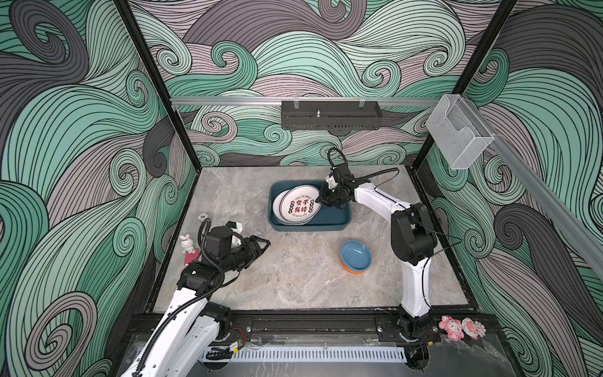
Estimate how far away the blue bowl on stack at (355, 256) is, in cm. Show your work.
Opposite edges: (340, 248), (370, 263)
True span ≈ 12.0 cm
Apparent span = √((370 − 340)² + (263 − 248)²) = 34 px
Focal length ≈ 230 px
Distance from the camera = focal length × true span ÷ apparent span = 230 × 12.0 ÷ 34 = 81.2 cm
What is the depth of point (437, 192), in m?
1.107
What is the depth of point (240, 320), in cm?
76.6
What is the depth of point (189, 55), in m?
0.861
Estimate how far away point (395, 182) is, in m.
1.193
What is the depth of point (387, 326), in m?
0.749
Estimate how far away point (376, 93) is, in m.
0.980
